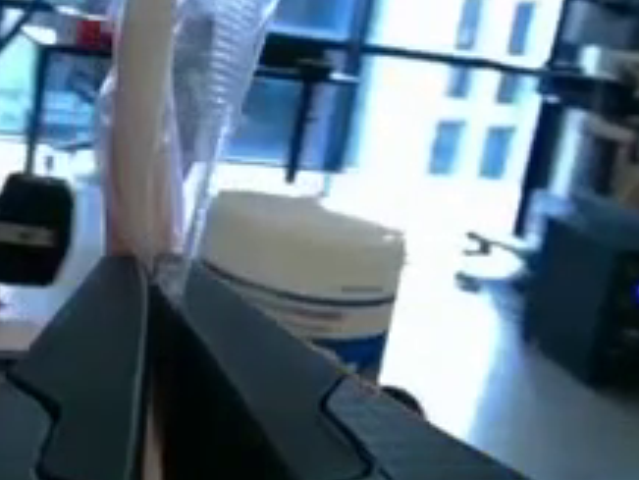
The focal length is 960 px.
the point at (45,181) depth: 1.7 ft
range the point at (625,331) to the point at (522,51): 7.4 ft
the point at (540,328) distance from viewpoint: 12.0 ft
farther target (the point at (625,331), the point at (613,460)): the point at (625,331)
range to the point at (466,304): 13.1 ft
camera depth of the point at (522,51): 17.5 ft
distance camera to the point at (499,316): 12.9 ft
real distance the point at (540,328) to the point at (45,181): 10.7 ft
